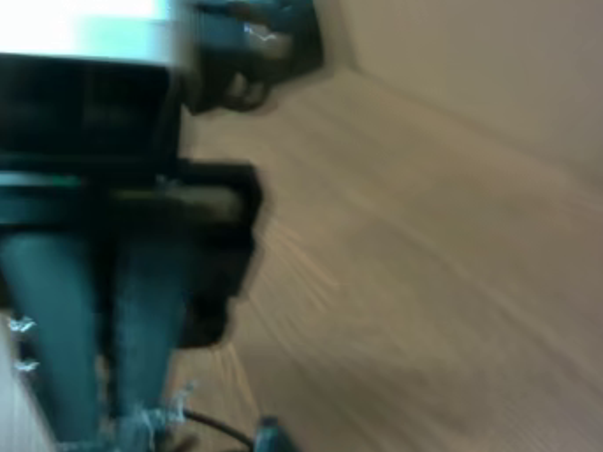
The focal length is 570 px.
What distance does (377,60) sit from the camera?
0.895 meters

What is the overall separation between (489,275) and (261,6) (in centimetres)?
39.4

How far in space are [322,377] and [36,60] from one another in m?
0.430

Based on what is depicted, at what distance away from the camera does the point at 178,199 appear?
0.541ft

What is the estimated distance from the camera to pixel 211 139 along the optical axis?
95.9cm

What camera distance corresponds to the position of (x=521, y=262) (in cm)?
53.7

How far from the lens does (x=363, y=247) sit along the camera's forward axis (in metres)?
0.618

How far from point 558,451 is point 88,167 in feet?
1.216

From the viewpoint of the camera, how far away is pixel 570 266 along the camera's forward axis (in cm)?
51.7

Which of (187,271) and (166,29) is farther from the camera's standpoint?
(187,271)

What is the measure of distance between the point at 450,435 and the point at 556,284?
0.166 m

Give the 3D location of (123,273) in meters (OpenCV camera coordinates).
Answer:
(-0.046, 0.012, 0.142)

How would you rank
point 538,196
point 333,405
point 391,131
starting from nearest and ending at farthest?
point 333,405 → point 538,196 → point 391,131

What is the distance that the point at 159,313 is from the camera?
139 mm

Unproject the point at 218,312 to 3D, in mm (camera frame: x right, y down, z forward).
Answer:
(-29, 30, 196)

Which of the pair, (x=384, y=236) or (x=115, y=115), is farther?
(x=384, y=236)

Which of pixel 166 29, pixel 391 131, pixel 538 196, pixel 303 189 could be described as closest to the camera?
pixel 166 29

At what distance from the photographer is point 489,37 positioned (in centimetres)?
63.4

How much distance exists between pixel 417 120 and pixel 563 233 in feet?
0.968

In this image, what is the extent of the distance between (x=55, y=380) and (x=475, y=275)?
46.6cm

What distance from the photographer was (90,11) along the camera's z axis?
4.10 inches

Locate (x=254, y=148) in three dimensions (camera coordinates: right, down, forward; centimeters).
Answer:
(-7.6, -11.9, 88.2)

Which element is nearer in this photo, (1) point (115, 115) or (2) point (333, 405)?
(1) point (115, 115)
